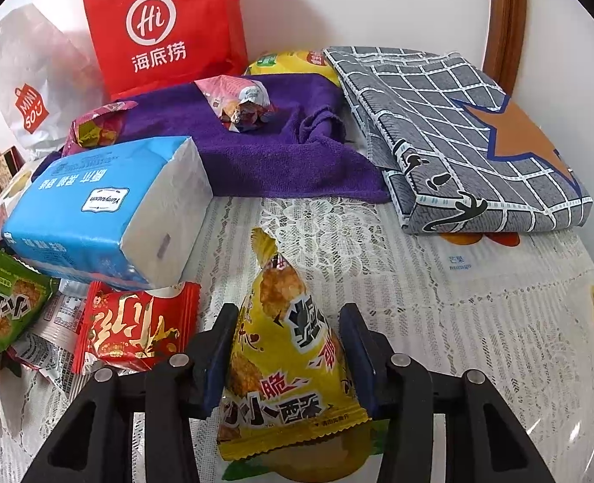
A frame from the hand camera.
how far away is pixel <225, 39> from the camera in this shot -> 0.257 metres.
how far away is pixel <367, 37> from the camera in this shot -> 0.337 metres.
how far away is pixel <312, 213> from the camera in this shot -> 0.171 metres.
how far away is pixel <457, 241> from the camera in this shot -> 0.153 metres.
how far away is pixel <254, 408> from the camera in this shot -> 0.077 metres.
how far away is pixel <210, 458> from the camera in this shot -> 0.078 metres.
